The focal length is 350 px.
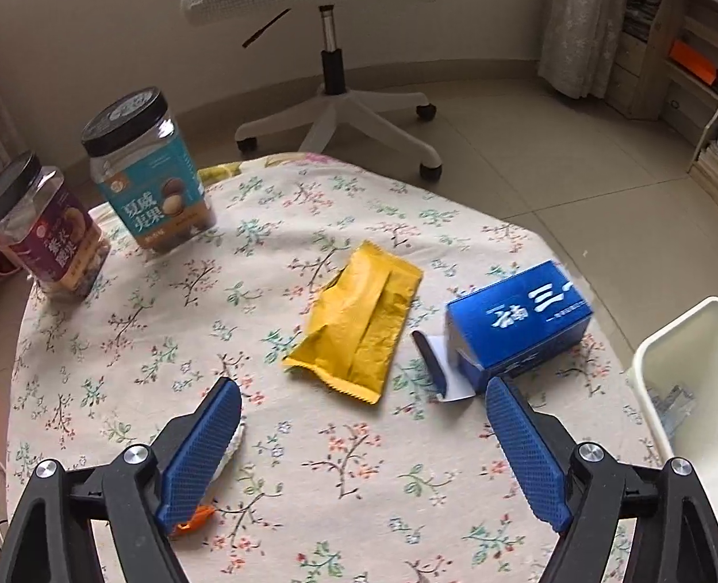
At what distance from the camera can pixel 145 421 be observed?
0.792ft

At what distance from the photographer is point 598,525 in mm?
45

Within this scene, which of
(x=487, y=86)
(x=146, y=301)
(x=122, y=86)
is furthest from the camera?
(x=487, y=86)

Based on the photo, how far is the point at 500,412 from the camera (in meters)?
0.100

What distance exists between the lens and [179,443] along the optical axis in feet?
0.251

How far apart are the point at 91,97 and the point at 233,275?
44.03 inches

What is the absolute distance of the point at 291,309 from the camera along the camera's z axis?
0.981ft

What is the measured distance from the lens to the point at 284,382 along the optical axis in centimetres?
25.9

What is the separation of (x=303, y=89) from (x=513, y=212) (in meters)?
0.825

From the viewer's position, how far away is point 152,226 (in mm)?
316

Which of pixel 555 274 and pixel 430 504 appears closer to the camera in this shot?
pixel 430 504

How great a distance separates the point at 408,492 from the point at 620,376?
198 millimetres

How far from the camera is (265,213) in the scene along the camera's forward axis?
360 mm

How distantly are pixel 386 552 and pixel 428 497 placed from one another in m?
0.047

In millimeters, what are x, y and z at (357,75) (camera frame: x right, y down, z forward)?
(-8, -764, 1090)

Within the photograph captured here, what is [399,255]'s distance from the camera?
32.0cm

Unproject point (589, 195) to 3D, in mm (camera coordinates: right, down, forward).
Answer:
(596, -248, 753)

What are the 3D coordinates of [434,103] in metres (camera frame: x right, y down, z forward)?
(0.249, -0.620, 1.035)

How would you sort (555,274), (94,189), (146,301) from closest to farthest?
1. (555,274)
2. (146,301)
3. (94,189)

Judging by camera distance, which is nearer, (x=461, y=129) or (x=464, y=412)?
(x=464, y=412)

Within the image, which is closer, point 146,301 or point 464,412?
point 464,412

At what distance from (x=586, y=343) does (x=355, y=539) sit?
0.773 feet

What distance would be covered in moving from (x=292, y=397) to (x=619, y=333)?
0.611 metres
